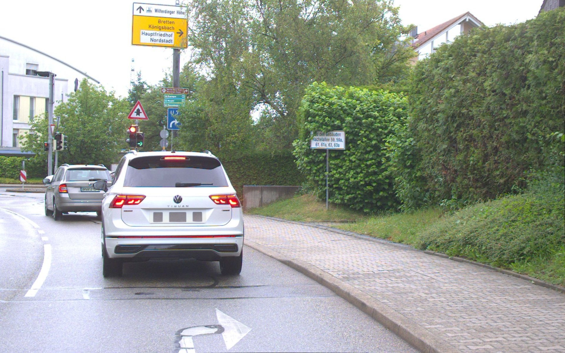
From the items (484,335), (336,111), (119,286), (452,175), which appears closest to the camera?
(484,335)

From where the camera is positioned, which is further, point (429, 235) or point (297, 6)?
point (297, 6)

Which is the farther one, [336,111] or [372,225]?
[336,111]

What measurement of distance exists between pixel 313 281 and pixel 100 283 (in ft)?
8.88

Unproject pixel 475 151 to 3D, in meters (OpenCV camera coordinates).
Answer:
(3.38, -0.37, 17.43)

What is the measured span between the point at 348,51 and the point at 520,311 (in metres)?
23.4

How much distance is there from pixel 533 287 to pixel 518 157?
4789 millimetres

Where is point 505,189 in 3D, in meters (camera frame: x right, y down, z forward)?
(3.73, 0.26, 16.71)

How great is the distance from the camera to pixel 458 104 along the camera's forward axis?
17.8 m

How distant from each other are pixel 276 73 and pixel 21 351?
23521 millimetres

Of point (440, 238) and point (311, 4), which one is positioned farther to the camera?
point (311, 4)

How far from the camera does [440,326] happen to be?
8.93m

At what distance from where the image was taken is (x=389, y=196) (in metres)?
23.9

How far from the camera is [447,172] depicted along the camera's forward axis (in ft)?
61.8

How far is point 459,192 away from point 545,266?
21.7 ft

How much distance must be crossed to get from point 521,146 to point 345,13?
18013 mm

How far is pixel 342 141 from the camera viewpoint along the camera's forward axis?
955 inches

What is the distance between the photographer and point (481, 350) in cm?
769

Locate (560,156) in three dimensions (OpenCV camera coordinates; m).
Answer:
(3.99, -0.23, 14.36)

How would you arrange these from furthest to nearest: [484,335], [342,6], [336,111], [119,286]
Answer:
[342,6], [336,111], [119,286], [484,335]

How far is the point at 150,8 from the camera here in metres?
34.8

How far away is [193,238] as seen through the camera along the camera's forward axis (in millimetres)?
12160

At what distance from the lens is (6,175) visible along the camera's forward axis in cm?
6666
